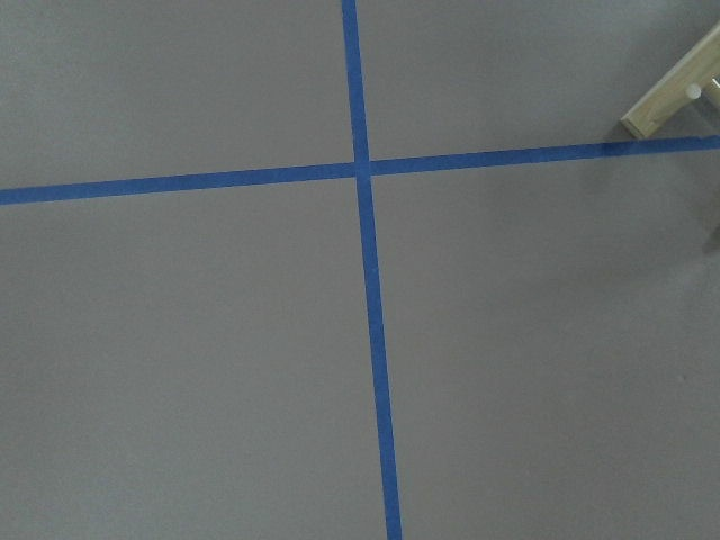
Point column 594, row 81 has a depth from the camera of 39.1 cm.
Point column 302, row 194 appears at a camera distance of 38.0 cm.
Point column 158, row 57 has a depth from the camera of 37.8 cm.
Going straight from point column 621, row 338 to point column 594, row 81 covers 19.3 cm.
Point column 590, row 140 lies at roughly 39.0 cm from the camera.
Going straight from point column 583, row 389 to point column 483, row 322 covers 9.0 cm.
